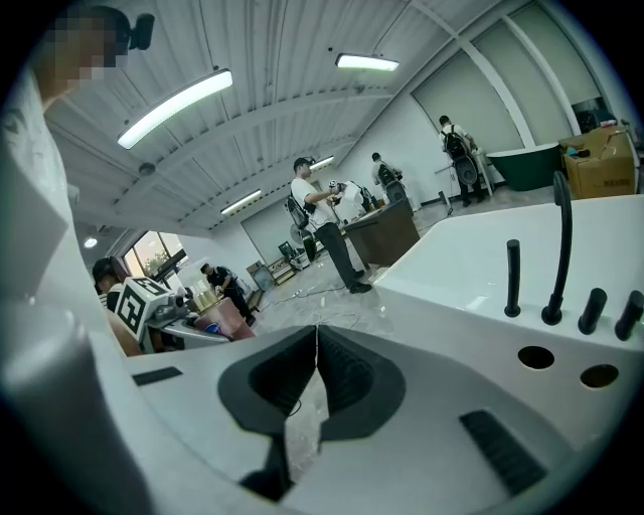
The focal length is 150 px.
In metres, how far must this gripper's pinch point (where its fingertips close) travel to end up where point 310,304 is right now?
2.30

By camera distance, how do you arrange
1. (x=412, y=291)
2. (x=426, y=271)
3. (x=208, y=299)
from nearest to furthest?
(x=208, y=299) < (x=412, y=291) < (x=426, y=271)

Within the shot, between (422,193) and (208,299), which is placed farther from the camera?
(422,193)

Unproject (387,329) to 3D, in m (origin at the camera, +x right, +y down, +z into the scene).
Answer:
(0.527, 0.602, 1.082)

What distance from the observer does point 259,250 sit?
481.8cm

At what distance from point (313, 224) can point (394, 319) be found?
132.8cm

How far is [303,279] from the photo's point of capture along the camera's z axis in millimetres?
3852

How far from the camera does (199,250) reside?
14.391 ft

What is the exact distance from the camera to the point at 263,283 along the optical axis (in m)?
4.96

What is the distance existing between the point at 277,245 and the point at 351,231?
3.41 m

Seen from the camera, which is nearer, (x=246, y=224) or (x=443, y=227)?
(x=443, y=227)

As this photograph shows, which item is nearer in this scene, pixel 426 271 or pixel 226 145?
pixel 426 271

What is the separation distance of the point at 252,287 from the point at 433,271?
529.0 cm

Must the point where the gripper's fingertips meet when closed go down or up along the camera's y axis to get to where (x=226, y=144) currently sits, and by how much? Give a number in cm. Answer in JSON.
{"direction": "up", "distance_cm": 187.2}

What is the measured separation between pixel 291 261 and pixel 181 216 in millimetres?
3394

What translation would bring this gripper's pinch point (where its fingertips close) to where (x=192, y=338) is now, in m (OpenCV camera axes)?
(-0.156, 0.054, 0.037)

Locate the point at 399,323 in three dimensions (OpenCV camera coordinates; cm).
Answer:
(42.0, 37.4, 72.3)

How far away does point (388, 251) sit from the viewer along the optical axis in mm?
1617

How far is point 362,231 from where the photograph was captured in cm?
186.7

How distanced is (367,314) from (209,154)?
3.24 metres

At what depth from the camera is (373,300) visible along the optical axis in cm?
153.7

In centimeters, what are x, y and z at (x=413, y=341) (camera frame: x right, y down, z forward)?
(49.6, 47.7, 68.7)

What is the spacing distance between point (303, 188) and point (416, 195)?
349.3cm

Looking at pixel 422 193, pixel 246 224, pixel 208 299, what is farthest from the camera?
pixel 246 224

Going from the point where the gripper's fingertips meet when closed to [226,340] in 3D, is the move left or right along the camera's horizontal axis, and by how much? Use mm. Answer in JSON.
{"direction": "left", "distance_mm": 114}

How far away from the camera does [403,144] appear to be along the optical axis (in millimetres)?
3123

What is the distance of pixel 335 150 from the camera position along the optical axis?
4.43m
